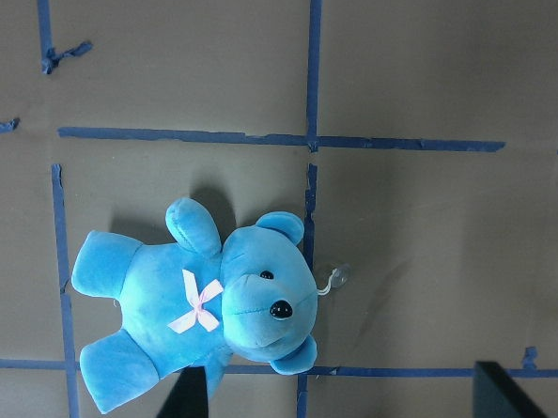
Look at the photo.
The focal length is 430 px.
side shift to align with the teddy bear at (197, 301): 0.104 metres to the left
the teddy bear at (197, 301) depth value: 0.379 metres
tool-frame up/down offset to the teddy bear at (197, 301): 0.038 metres down
